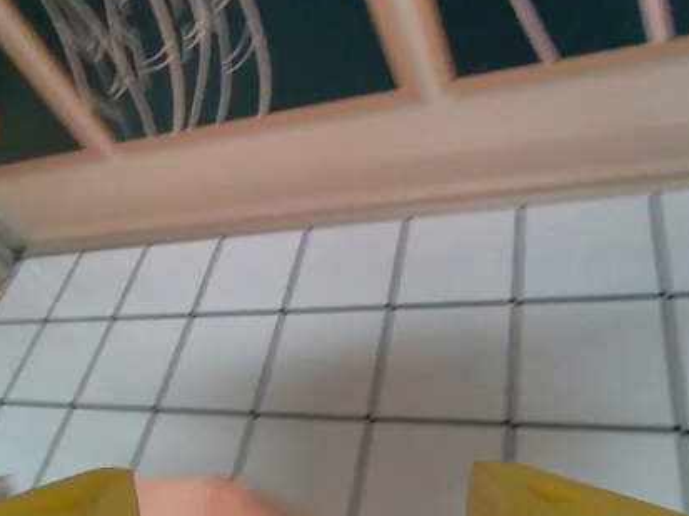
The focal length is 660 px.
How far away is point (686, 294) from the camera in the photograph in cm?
46.8

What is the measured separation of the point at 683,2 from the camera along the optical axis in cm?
44.8

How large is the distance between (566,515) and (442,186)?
54.6 centimetres

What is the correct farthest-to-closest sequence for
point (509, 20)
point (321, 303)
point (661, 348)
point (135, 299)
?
point (135, 299) > point (321, 303) > point (509, 20) > point (661, 348)

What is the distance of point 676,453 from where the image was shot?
40.6cm

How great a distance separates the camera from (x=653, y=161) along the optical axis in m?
0.544

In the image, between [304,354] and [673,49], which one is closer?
[673,49]

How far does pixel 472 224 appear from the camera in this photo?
1.890ft

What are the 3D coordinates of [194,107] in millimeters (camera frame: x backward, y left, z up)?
(-604, 140, 140)

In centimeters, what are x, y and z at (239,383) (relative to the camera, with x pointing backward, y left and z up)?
(-55.3, 8.9, -10.6)

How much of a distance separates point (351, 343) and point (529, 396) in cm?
14.7

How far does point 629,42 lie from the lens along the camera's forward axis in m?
0.476

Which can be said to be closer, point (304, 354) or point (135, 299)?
point (304, 354)

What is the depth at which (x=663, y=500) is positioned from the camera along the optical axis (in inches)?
15.44

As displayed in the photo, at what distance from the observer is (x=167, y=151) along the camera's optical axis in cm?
65.5

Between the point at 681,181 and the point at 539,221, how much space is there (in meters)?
0.108

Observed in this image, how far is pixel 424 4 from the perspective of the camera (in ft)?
1.583

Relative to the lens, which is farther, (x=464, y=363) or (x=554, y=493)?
(x=464, y=363)

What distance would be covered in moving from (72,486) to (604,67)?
0.499 m

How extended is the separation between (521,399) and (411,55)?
269 millimetres

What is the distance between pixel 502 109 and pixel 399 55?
0.094 meters

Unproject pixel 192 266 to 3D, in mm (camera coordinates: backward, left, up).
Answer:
(-672, 157, -9)

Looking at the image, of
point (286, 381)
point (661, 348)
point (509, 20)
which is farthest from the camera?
point (286, 381)
